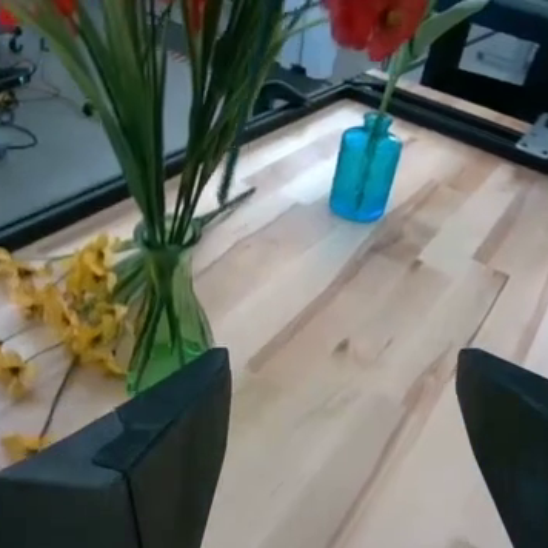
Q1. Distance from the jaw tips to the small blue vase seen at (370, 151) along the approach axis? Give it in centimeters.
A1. 42.3 cm

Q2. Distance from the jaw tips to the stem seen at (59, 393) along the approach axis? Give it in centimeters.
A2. 18.9 cm

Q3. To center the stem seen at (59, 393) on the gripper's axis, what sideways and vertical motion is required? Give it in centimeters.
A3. left by 17.2 cm, then down by 12.7 cm

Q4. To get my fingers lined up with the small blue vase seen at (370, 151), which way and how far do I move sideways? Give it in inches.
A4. right by 2.3 in

